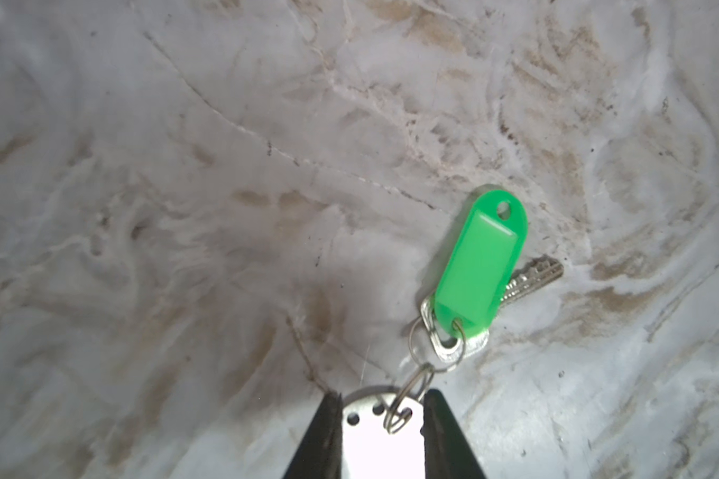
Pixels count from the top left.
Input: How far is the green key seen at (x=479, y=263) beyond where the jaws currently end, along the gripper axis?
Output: 37 mm.
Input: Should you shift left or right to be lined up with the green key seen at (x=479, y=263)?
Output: Right.
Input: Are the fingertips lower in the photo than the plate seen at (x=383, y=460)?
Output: No.
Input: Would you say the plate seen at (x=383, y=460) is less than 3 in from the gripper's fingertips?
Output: Yes.
